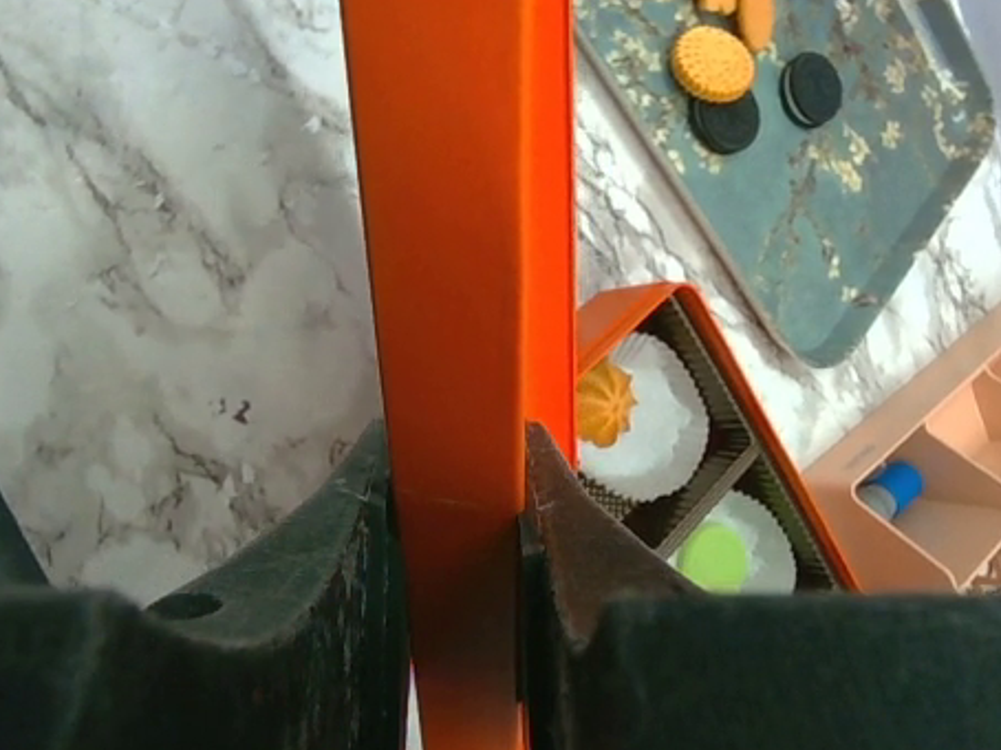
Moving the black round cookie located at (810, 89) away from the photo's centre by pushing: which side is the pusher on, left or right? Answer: Left.
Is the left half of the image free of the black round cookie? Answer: Yes.
